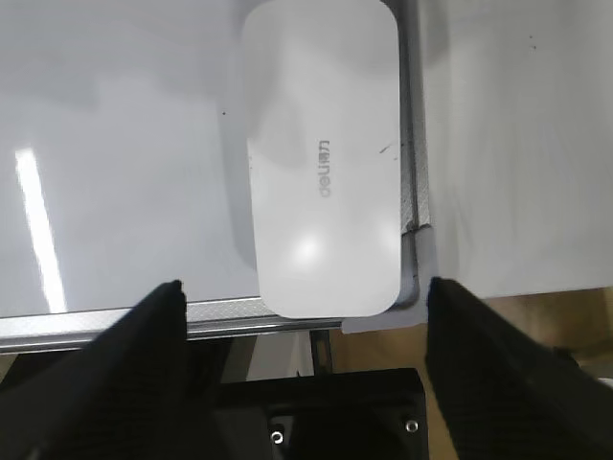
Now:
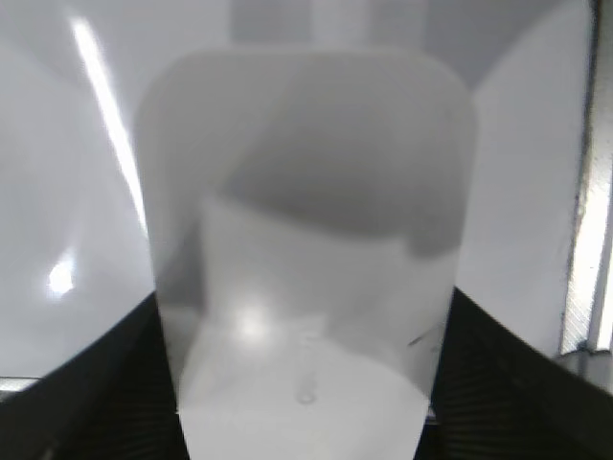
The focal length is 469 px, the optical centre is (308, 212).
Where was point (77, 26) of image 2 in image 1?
out of view
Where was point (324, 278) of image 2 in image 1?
out of view
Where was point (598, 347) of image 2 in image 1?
[424, 225]
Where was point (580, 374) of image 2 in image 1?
[416, 255]
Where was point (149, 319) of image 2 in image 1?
on the gripper
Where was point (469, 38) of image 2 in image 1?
out of view
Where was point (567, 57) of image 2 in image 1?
out of view
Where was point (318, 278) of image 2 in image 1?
out of view
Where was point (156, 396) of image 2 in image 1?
on the gripper
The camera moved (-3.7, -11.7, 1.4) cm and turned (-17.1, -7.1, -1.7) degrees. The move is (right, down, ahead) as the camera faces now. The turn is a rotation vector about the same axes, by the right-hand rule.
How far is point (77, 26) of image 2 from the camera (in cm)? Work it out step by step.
Match in image 1: out of view, so can't triangulate
Estimated depth ≈ 17.2 cm
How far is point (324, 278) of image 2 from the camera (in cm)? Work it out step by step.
Match in image 1: out of view, so can't triangulate
Estimated depth ≈ 9.4 cm
